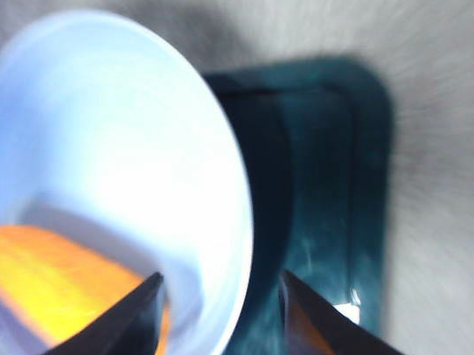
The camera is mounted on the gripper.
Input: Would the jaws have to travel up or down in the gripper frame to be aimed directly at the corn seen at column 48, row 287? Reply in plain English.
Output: Shift down.
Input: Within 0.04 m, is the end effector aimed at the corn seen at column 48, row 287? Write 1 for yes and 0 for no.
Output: 0
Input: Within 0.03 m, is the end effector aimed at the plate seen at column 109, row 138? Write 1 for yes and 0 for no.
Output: 0
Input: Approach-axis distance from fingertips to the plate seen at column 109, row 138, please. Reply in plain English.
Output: Approximately 0.113 m.
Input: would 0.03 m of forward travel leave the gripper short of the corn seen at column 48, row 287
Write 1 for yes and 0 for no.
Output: 1
